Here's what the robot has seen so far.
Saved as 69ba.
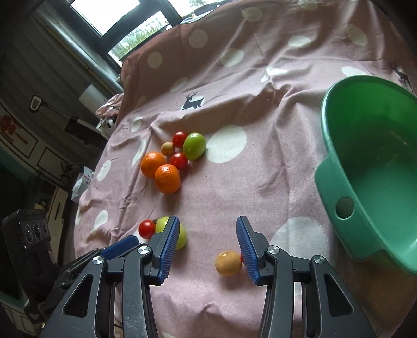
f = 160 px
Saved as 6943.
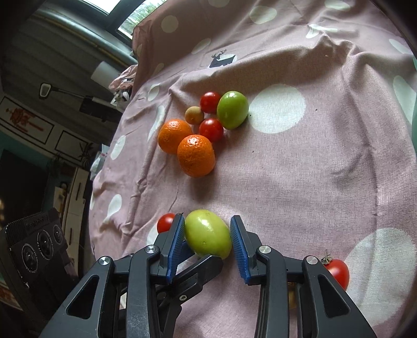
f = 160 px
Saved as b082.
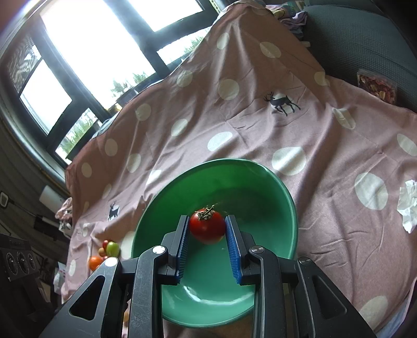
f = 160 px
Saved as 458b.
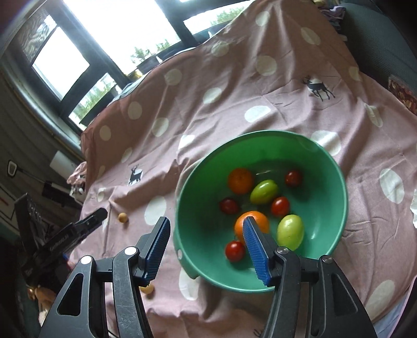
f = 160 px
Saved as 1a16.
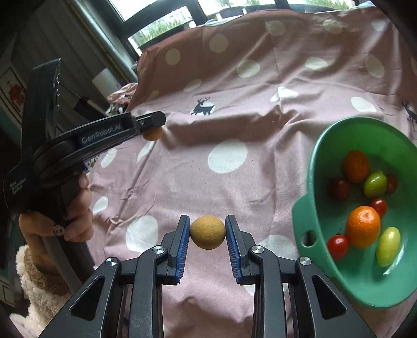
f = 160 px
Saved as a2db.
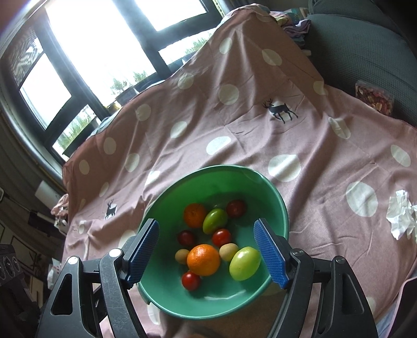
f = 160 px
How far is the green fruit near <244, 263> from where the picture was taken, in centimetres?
16.9 centimetres
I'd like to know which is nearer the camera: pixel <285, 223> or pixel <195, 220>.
Pixel <285, 223>
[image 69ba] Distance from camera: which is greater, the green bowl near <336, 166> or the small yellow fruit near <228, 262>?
The small yellow fruit
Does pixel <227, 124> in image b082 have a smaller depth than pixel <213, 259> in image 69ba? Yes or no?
No
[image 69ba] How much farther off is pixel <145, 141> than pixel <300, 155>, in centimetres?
15.6 centimetres
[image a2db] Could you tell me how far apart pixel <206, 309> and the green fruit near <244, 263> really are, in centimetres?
7.9 centimetres
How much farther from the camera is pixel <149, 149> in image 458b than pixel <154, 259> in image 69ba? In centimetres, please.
43.6 centimetres
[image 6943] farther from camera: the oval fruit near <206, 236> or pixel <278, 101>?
Pixel <278, 101>
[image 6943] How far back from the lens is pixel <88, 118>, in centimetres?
150.4 centimetres
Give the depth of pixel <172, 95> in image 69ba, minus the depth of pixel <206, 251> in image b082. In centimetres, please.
21.4 centimetres
